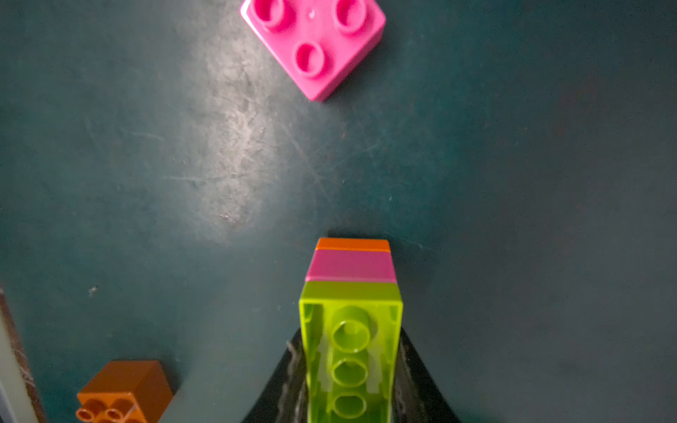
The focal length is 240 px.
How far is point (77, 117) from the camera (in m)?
0.101
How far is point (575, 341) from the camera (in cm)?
12.9
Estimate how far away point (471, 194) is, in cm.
10.5
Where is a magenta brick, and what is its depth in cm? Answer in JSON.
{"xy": [335, 265], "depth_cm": 9.0}
